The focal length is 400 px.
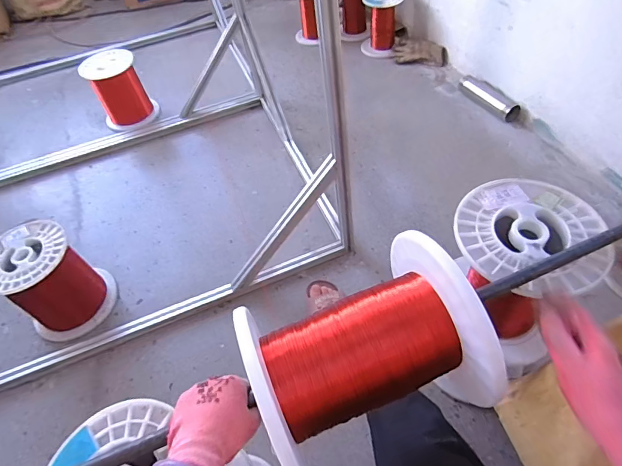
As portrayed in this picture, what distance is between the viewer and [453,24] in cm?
145.1

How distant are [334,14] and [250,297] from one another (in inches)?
27.74

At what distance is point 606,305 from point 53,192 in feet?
5.376

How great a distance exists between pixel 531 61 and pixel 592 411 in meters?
1.159

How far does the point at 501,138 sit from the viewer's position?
1253mm

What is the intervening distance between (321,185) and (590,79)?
79.8 centimetres

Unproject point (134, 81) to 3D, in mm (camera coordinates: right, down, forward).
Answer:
(-656, -566, 1486)

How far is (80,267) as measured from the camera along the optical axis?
101.8 cm

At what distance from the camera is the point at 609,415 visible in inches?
13.47

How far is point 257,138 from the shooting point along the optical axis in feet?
4.735

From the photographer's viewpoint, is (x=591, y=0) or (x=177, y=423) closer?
(x=177, y=423)

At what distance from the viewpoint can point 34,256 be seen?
0.921 m

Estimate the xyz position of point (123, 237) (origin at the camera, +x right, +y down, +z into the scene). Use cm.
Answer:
(-56.3, 1.1, 122.9)

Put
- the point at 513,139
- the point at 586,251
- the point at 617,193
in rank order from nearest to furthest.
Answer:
the point at 586,251 → the point at 617,193 → the point at 513,139

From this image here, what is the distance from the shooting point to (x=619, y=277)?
37.40 inches

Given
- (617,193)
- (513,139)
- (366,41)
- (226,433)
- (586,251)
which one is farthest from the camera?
(366,41)

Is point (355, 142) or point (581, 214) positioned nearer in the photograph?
point (581, 214)

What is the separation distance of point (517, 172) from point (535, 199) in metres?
0.640

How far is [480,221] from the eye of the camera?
0.583 m

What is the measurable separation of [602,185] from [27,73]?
2.364m

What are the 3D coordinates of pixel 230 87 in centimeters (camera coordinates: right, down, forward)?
(-32.8, -59.6, 162.5)

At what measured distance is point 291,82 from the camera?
1.687m

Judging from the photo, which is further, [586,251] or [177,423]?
[586,251]
